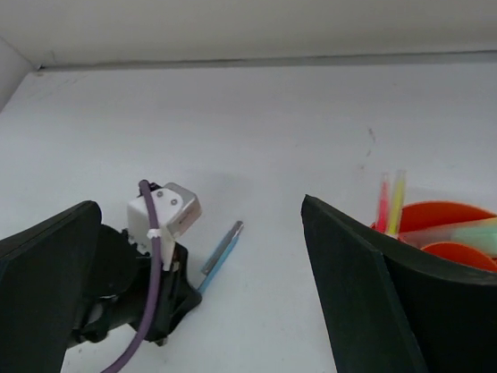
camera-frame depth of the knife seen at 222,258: 44.8 cm
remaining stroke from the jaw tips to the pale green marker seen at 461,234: 4.9 cm
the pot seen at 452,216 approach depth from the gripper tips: 7.3 cm
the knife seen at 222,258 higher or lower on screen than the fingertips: lower
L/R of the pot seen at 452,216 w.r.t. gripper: right
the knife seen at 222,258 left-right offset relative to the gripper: right 1.8 cm
